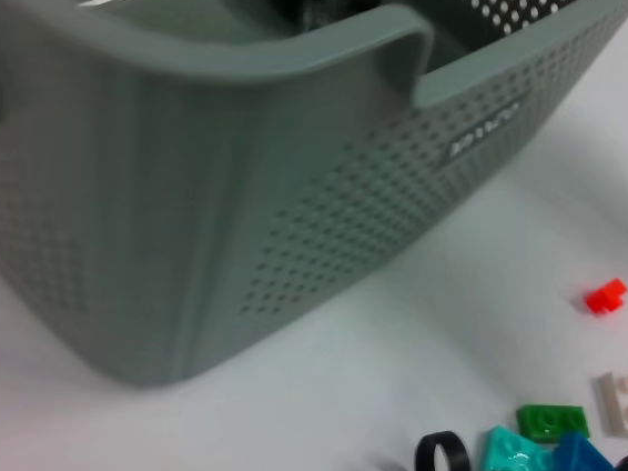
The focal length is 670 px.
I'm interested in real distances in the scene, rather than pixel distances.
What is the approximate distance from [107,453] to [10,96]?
15.6 centimetres

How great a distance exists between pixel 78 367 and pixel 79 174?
134mm

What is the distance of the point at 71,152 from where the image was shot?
17.9cm

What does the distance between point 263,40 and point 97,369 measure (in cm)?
24.4

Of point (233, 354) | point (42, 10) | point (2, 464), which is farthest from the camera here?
point (233, 354)

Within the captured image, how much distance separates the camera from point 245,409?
11.75 inches

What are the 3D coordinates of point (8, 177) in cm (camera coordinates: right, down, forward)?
(-9.9, -1.9, 22.0)

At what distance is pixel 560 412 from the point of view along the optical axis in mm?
330

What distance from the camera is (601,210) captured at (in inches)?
17.20

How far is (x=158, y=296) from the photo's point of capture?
22.6cm

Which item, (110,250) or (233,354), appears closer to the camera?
(110,250)

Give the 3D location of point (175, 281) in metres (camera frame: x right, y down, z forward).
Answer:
(-0.045, 0.015, 0.220)

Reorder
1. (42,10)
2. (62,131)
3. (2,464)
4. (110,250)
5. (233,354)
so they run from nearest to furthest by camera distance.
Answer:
(42,10) < (62,131) < (110,250) < (2,464) < (233,354)

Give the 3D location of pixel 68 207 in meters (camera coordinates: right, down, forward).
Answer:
(-0.074, -0.009, 0.203)

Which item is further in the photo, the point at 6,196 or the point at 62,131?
the point at 6,196

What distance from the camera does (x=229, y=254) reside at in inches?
8.58

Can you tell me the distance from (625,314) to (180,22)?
31.8 centimetres

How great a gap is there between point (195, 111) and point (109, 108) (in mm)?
21

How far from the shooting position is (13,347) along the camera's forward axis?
11.39 inches

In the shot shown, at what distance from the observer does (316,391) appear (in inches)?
12.27

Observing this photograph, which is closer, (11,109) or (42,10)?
(42,10)

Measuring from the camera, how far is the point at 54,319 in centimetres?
28.7

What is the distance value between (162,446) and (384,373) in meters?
0.11
